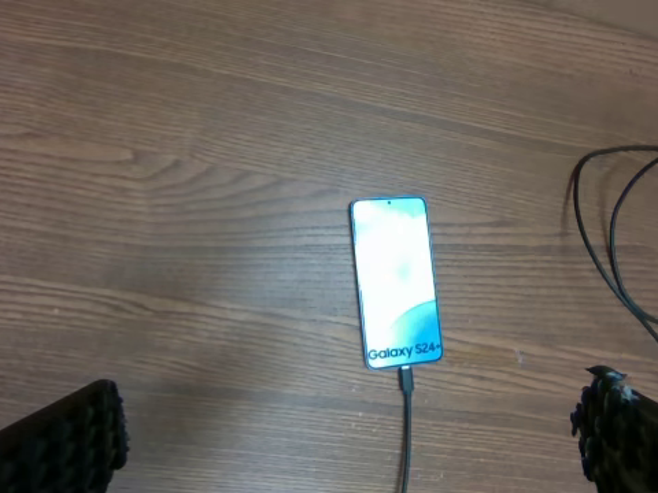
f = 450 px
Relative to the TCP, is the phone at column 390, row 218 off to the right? yes
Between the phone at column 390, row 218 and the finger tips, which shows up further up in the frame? In the frame, the phone at column 390, row 218 appears further up.
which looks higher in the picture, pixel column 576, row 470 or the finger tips The finger tips are higher in the picture.
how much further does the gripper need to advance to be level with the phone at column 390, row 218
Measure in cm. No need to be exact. Looking down the gripper's axis, the fingertips are behind the phone at column 390, row 218 by 32 cm.
